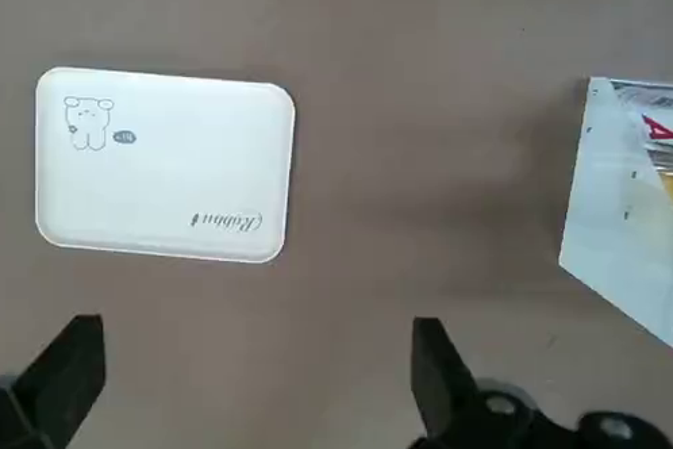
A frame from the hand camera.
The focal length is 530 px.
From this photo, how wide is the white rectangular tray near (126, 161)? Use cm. 22.0 cm
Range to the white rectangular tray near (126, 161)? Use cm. 64.0 cm
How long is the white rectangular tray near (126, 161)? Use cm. 31.1 cm
